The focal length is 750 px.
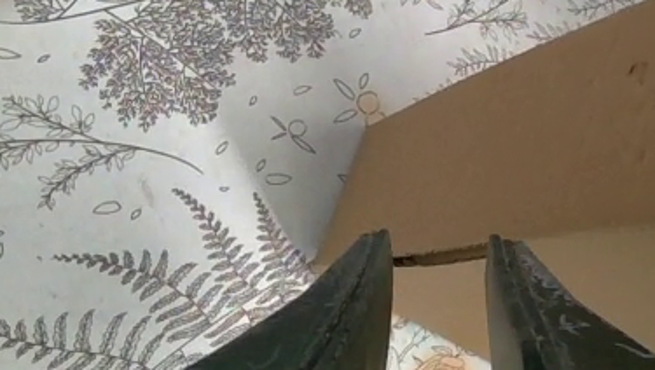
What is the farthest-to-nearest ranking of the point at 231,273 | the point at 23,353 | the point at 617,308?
the point at 231,273, the point at 23,353, the point at 617,308

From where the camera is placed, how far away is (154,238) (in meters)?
0.272

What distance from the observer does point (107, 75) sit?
27.1 cm

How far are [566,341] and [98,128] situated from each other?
213 mm

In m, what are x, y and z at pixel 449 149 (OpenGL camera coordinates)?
(0.037, 0.011, -0.225)

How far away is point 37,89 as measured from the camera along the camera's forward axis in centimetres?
26.3

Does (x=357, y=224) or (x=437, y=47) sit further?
(x=437, y=47)

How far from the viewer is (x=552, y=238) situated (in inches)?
6.19

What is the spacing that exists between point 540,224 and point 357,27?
0.530 feet

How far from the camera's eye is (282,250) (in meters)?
0.287

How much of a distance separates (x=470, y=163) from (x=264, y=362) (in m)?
0.133

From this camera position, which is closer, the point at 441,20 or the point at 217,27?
the point at 217,27

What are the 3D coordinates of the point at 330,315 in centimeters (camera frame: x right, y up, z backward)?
(0.1, -1.7, -10.0)

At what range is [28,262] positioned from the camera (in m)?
0.259

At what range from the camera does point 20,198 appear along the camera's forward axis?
10.23 inches

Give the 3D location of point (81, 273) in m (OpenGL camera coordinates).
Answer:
(-0.079, -0.029, -0.264)

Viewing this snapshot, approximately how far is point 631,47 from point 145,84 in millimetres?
172

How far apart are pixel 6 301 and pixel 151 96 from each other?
8.0cm

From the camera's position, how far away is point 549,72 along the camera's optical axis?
19.2cm

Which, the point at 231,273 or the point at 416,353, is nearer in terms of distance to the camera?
the point at 231,273

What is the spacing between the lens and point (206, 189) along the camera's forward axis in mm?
279

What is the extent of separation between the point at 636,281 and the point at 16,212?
0.640 feet

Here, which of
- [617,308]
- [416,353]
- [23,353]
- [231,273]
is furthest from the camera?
[416,353]
